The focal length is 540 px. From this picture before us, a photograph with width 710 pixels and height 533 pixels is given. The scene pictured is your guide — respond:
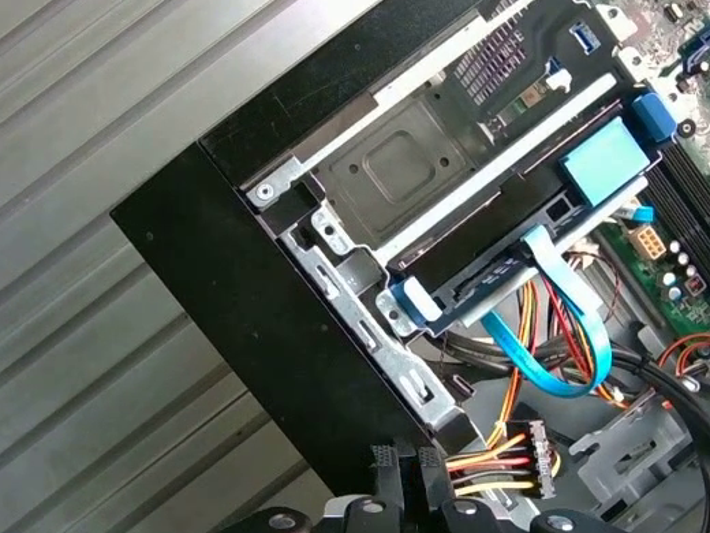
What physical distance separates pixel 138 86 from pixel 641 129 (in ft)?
0.931

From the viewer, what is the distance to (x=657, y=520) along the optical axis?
308 mm

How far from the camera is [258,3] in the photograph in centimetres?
33.5

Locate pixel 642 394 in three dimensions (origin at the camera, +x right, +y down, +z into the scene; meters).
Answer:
(0.160, 0.071, 0.295)

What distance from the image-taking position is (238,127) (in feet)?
0.539

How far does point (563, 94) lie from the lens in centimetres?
22.4

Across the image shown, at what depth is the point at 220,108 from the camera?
337 millimetres

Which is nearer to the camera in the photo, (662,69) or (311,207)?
(311,207)

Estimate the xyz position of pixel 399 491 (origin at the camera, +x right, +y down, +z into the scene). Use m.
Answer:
(0.010, 0.053, 0.126)

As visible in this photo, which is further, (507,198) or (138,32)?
(138,32)

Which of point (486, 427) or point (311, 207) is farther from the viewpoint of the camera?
point (486, 427)

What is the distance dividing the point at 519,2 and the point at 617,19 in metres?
0.037

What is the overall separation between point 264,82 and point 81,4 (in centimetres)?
12.0

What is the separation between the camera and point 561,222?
0.626 ft

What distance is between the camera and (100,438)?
1.117 ft

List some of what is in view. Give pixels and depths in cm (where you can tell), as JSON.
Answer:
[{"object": "blue ribbon cable", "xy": [600, 345]}, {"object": "disk", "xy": [523, 209], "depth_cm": 18.9}]

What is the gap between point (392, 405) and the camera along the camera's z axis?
169 mm

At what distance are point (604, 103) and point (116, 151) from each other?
0.911 feet
